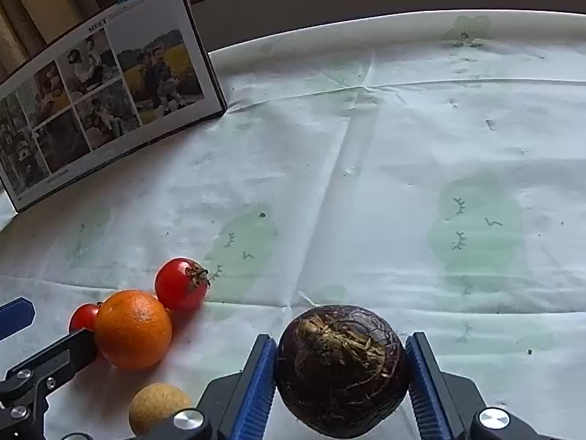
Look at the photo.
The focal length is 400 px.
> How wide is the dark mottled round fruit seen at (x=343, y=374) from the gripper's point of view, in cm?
It's about 3.9cm across.
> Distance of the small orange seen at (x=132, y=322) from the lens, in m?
It's roughly 0.156m from the lens.
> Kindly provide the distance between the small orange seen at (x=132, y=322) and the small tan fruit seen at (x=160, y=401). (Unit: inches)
Estimated: 1.6in.
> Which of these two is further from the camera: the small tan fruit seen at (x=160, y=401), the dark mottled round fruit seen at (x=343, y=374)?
The small tan fruit is deeper.
